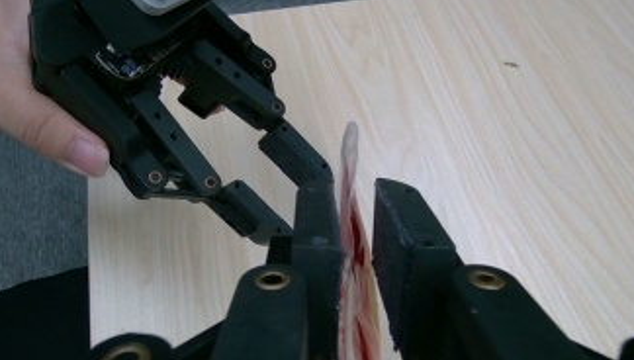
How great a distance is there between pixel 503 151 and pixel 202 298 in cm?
26.2

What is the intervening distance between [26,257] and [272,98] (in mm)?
938

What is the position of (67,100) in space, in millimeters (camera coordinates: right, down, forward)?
(-94, -30, 161)

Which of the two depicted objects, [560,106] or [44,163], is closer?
[560,106]

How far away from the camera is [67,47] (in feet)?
0.493

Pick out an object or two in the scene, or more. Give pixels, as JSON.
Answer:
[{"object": "pouch", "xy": [353, 276]}]

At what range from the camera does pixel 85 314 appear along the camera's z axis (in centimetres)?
33.3

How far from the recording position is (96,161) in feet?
0.543

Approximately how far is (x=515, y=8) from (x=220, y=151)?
0.336m

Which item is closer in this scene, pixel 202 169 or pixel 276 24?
pixel 202 169

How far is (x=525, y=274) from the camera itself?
0.302m

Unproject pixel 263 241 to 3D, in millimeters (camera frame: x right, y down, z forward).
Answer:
(-25, 28, 195)

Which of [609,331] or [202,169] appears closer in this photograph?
[202,169]

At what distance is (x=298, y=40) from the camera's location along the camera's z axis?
397 millimetres

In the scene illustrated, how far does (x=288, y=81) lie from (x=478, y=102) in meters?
0.168

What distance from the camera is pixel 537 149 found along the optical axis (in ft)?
1.167

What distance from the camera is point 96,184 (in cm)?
31.4

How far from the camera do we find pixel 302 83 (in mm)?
373
